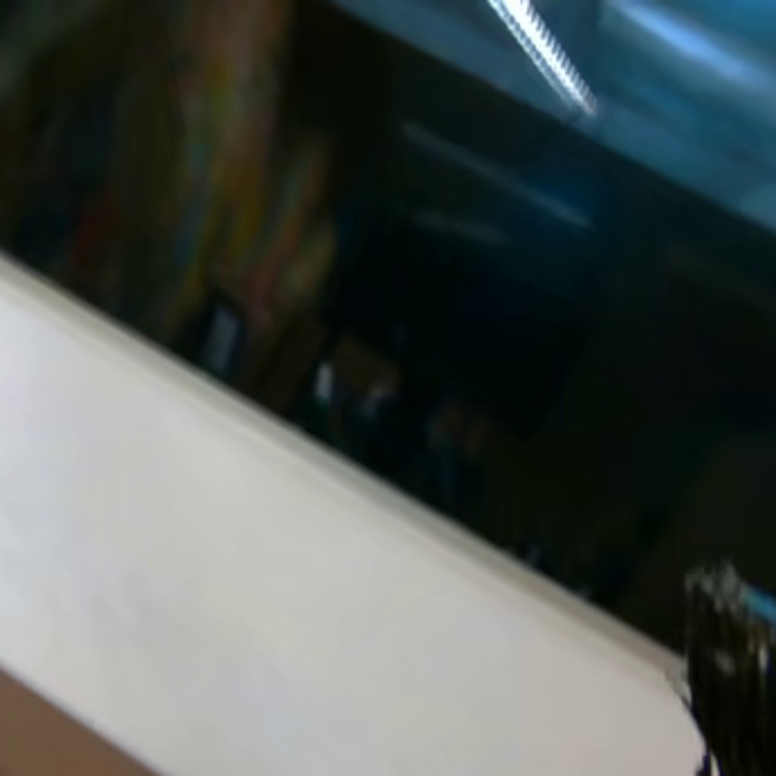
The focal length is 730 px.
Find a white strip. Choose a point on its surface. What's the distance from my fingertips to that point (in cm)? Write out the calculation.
Where the fingertips would meet: pixel (301, 668), depth ≈ 9.5 cm
White strip: pixel (261, 620), depth ≈ 74.7 cm
Forward = object depth - fingertip depth = 74.7 - 9.5 = 65.2 cm
Right of the fingertips ≈ -4.3 cm
Down from the fingertips ≈ 19.0 cm
Straight-line distance = √(forward² + right² + down²) = √(65.2² + (-4.3)² + 19.0²) = 68.0 cm
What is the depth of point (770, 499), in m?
0.736
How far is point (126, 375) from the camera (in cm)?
76.7
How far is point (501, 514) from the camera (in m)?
0.761
